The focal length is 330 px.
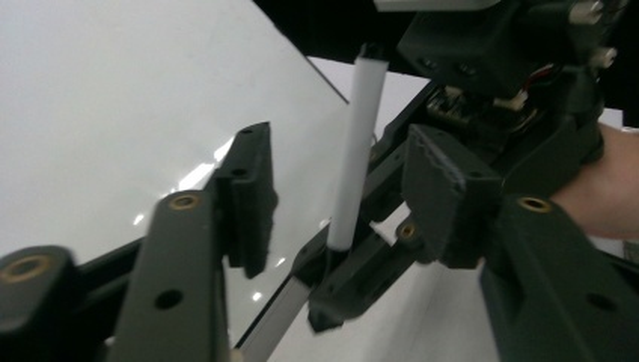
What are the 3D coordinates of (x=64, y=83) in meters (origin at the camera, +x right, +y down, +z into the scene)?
(-0.151, -0.058, 0.192)

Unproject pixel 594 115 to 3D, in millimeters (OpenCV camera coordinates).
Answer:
(113, -27, 133)

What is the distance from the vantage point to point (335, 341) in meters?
0.21

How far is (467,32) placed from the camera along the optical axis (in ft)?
0.38

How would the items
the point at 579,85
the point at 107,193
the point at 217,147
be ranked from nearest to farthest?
the point at 579,85, the point at 107,193, the point at 217,147

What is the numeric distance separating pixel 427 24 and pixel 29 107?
0.690 feet

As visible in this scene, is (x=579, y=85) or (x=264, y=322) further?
(x=264, y=322)

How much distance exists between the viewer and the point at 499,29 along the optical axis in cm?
10.6

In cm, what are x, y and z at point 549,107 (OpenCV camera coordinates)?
(9.2, -3.0, 13.0)

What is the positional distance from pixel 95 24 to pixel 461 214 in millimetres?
252

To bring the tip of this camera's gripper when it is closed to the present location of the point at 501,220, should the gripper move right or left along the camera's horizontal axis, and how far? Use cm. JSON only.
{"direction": "right", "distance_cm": 3.7}

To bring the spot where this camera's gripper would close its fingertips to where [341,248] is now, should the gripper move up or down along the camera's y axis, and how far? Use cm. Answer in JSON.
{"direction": "down", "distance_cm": 3.3}

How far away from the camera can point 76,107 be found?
0.625 feet

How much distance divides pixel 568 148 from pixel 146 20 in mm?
267

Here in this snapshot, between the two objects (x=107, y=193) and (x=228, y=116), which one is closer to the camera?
(x=107, y=193)

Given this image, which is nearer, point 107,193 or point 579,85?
point 579,85

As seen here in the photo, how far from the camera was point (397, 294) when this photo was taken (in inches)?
9.27

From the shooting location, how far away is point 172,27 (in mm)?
240

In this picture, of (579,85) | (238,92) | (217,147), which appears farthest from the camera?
(238,92)

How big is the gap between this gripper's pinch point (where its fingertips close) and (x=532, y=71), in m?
0.08

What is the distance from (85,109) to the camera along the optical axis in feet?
0.63

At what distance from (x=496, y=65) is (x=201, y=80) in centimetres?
19.6

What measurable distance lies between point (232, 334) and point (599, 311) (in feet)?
0.59

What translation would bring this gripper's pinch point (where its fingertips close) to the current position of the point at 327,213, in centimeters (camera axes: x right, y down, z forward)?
(0.1, 2.9, 14.2)

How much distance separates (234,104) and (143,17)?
0.09 metres

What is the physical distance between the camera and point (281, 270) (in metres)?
0.22

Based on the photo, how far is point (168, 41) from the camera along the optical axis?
0.770 ft
